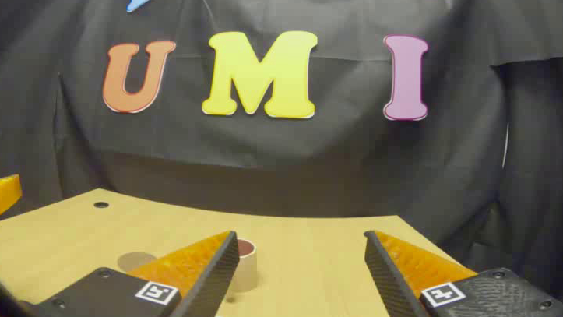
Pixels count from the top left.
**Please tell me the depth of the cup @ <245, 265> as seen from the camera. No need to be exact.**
About 37 centimeters.

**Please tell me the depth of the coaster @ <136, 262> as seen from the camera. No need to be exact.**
About 42 centimeters.

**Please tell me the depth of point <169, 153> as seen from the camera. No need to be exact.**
About 77 centimeters.

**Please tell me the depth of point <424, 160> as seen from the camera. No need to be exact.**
About 67 centimeters.

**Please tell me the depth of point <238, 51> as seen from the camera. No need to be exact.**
About 73 centimeters.

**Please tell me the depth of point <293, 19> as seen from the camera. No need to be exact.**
About 70 centimeters.

